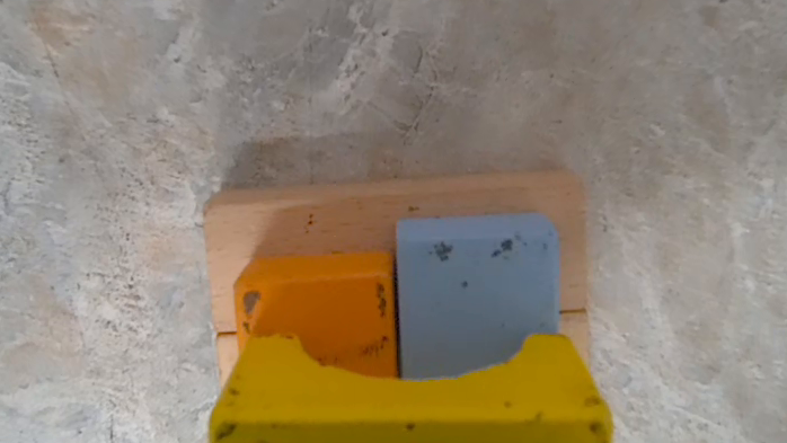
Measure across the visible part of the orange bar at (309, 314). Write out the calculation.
Real size ≈ 2.9 cm
Opposite edges: (235, 314), (395, 314)
Apparent size = 395 − 235 = 160 px
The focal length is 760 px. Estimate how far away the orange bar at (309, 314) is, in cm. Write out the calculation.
Depth = focal length × real size / apparent size = 760 × 2.9 / 160 = 13.8 cm
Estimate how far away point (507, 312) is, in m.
0.137
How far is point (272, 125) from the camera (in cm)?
16.1
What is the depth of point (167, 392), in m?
0.169
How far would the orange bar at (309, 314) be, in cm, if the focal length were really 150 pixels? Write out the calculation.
Depth = focal length × real size / apparent size = 150 × 2.9 / 160 = 2.7 cm
